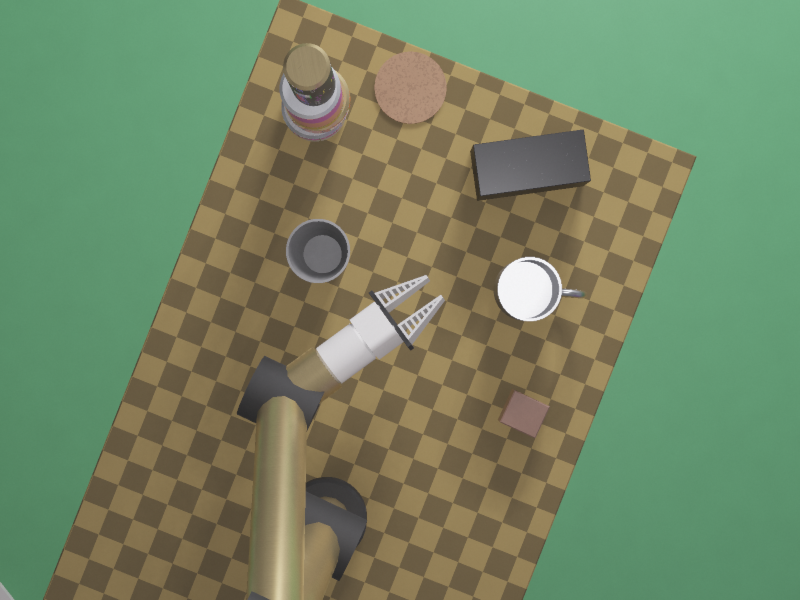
camera-to-mug near 530,289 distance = 1.94 m
the block near 523,413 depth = 1.90 m
farther object (point 284,443 | point 166,23) = Point 166,23
measured depth of the box near 530,165 = 1.86 m
